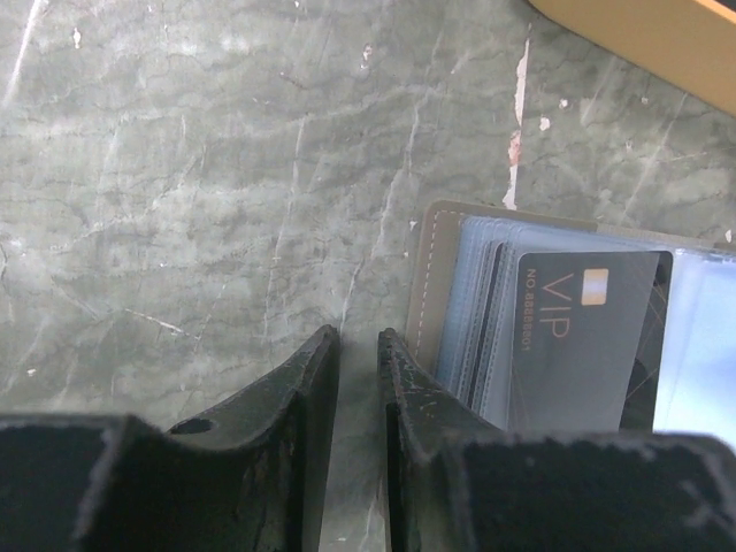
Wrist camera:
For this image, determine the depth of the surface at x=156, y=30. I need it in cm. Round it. Around 13 cm.
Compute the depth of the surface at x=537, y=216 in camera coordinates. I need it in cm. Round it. Around 16 cm.
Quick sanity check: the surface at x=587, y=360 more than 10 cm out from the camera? Yes.
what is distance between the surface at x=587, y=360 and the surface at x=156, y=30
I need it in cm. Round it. Around 16 cm.
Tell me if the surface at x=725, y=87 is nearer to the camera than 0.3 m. Yes.
